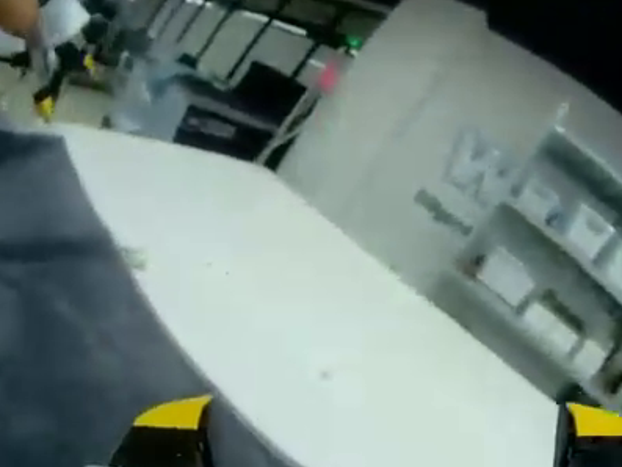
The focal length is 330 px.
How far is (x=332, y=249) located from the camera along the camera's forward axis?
31.80 inches

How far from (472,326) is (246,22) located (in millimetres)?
4669

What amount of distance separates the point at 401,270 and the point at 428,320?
1.861 meters

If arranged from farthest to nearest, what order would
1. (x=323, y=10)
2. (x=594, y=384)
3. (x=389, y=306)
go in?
1. (x=323, y=10)
2. (x=594, y=384)
3. (x=389, y=306)

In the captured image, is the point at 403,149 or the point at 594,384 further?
the point at 403,149

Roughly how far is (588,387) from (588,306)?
0.732 m

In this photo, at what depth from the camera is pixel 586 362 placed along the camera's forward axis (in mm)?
1532

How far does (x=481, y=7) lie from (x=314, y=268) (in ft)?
9.106

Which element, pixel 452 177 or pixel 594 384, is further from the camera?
pixel 452 177

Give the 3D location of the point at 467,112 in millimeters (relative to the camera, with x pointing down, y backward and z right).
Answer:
(-989, -2294, 1191)

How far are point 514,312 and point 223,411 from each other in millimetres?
2096

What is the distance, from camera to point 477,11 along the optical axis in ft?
6.845

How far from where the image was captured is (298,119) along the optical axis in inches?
106.14

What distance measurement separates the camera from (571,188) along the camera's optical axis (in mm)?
1864

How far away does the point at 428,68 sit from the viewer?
2310 mm

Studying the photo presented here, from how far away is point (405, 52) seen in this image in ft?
7.778

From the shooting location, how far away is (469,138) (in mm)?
2295

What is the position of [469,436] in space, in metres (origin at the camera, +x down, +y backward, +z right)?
(0.306, -0.387, 0.224)

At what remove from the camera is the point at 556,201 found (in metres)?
1.603

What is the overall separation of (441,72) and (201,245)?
250.8 cm

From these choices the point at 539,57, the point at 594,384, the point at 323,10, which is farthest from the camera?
the point at 323,10

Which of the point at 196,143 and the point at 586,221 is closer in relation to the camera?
the point at 586,221

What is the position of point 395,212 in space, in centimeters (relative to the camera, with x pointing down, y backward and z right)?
(-17.1, -256.9, 66.6)
